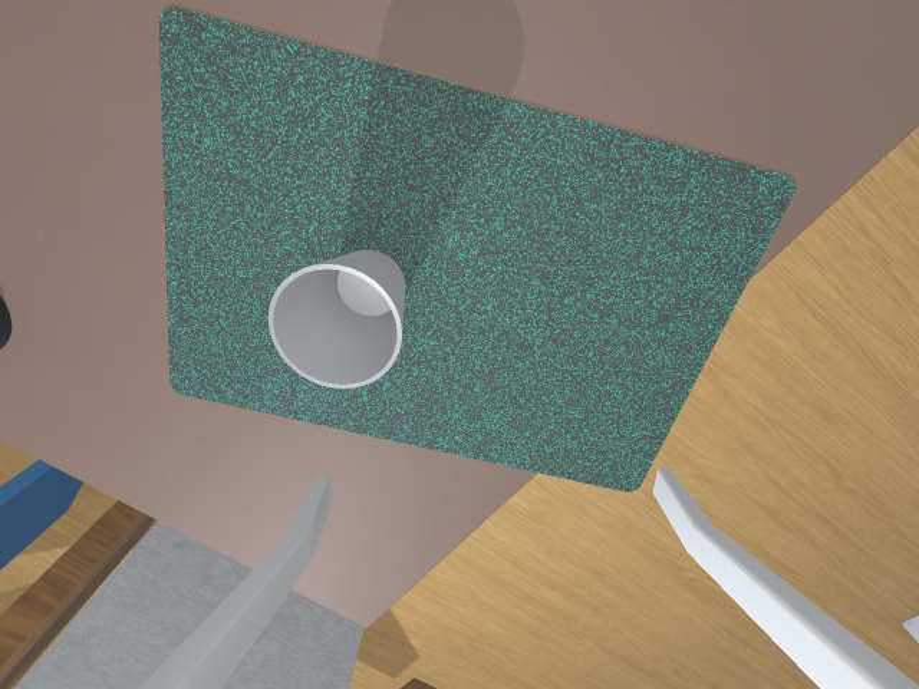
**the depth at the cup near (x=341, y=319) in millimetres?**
approximately 350 millimetres

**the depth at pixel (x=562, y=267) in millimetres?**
approximately 353 millimetres

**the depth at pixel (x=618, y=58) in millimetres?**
approximately 296 millimetres

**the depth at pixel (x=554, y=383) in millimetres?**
approximately 395 millimetres

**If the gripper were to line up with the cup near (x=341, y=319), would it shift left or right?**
left

